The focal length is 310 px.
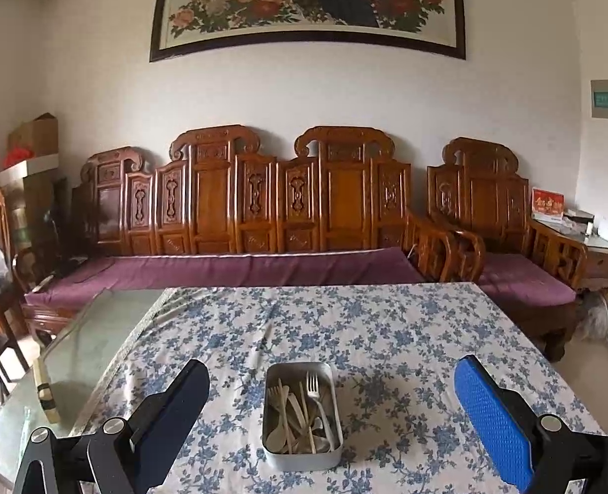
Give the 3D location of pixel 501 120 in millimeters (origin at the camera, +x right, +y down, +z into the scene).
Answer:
(1159, -802, 1453)

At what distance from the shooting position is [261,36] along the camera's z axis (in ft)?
4.495

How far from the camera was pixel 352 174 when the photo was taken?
1546 mm

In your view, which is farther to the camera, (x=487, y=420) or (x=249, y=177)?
(x=249, y=177)

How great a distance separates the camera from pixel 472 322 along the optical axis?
732 mm

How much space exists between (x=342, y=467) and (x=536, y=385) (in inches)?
18.23

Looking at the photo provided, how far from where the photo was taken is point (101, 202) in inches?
63.28

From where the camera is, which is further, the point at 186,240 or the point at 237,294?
the point at 186,240

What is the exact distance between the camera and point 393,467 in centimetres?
37.0

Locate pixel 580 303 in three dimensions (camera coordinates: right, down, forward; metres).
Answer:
(1.339, 0.244, 1.016)

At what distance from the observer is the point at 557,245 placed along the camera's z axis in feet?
4.017

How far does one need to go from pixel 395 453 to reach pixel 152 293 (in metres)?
0.875

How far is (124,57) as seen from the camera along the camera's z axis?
1392 millimetres

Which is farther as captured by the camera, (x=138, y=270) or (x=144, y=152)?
(x=144, y=152)

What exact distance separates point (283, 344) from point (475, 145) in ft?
4.996

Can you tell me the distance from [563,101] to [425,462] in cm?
231.3

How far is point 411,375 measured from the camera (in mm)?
570
